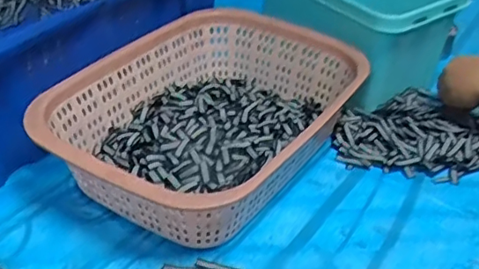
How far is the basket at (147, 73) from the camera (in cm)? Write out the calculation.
Opposite edges: (284, 21), (101, 205)
True span: about 31.3 cm
Apparent span = sqrt((284 - 101)^2 + (205 - 21)^2) = 260 px
Focal length: about 570 px
Distance from the camera = focal length * true span / apparent span = 570 * 31.3 / 260 = 68.6 cm
